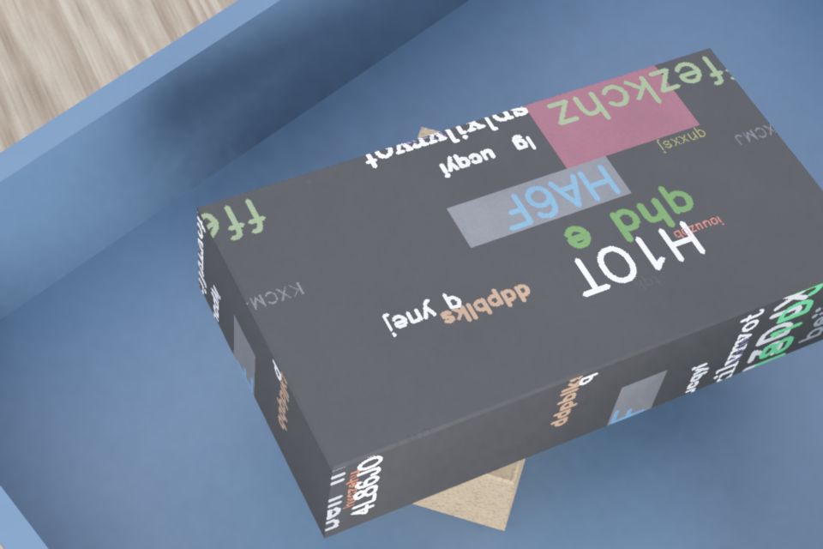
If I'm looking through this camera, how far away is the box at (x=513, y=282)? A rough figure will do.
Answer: 43 centimetres
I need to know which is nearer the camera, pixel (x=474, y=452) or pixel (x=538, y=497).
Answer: pixel (x=474, y=452)
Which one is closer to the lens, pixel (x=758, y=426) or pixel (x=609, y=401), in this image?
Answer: pixel (x=609, y=401)
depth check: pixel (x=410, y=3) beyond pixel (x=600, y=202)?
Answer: yes
